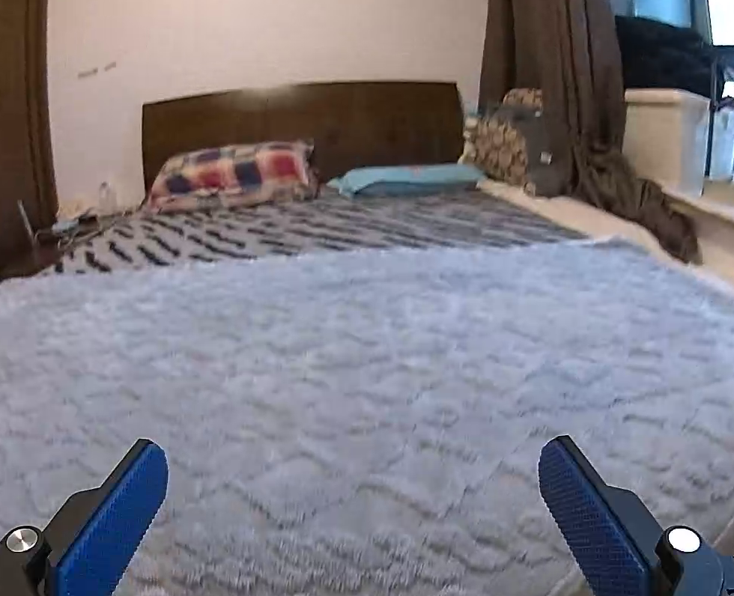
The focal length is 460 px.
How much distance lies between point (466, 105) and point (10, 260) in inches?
84.03

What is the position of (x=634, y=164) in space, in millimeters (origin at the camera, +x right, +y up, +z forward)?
(909, 461, 1340)

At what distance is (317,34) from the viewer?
6.158 feet

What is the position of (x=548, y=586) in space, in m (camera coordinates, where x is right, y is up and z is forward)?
(0.122, -0.187, 0.243)

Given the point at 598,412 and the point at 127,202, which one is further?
the point at 127,202

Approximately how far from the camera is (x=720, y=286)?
0.683m

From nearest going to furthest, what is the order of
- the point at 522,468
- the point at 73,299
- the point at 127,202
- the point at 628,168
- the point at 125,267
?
the point at 522,468 < the point at 73,299 < the point at 125,267 < the point at 628,168 < the point at 127,202

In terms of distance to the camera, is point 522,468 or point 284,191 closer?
point 522,468

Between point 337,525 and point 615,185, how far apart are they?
1.395 metres

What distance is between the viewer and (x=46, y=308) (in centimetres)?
67.4

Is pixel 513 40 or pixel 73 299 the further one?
pixel 513 40

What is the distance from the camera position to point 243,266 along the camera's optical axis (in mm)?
863

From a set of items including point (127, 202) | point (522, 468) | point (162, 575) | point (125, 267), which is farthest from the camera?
point (127, 202)

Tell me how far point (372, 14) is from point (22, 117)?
172.2cm

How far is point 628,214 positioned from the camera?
121.5 cm

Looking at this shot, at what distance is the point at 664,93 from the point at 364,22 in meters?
1.365

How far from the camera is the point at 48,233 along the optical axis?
5.381ft

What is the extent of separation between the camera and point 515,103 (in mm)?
1809

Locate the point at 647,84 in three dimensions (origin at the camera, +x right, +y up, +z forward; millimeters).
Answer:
(937, 716, 1214)

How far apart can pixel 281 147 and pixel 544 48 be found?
1.100 metres

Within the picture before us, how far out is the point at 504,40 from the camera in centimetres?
187.4

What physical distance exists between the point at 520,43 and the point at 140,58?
5.758 feet

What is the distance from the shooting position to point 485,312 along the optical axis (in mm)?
608
